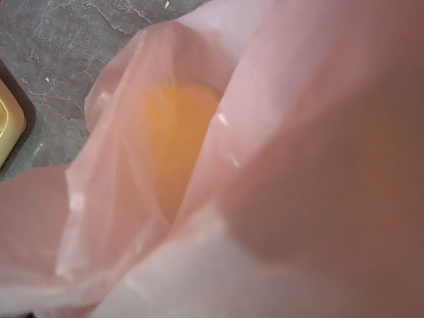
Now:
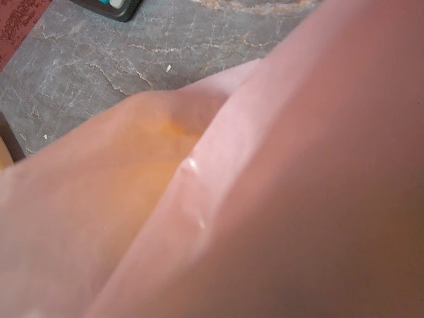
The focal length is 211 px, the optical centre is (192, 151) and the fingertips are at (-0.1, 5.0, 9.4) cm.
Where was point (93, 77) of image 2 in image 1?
[90, 17]
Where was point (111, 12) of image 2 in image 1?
out of view
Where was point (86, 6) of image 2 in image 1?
out of view
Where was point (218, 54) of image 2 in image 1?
out of view
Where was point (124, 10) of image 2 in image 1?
out of view
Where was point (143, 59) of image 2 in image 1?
out of view
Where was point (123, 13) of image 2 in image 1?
out of view
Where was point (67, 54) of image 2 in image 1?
out of view
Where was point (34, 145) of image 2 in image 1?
[37, 88]
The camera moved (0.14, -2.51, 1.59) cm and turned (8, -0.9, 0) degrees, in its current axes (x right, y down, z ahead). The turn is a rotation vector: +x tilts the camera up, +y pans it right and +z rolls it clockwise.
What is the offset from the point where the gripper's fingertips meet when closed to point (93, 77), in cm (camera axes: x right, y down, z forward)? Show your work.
Match in image 1: (90, 17)
Lens distortion: small, but non-square pixels can throw off triangulation
Depth ≈ 21.2 cm
Right of the camera ≈ -10.0 cm
Down from the camera ≈ -7.0 cm
Offset = (right, down, depth) - fingertips = (-10.0, -7.0, 21.2) - (-0.1, 5.0, 9.4) = (-9.9, -12.0, 11.8) cm
Between the fingers? no
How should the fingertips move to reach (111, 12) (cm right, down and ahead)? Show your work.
Match in image 1: out of view, so can't triangulate
Depth ≈ 20.8 cm
Right of the camera ≈ -8.0 cm
Down from the camera ≈ -12.9 cm
Offset = (right, down, depth) - fingertips = (-8.0, -12.9, 20.8) - (-0.1, 5.0, 9.4) = (-7.9, -17.9, 11.4) cm
Between the fingers? no
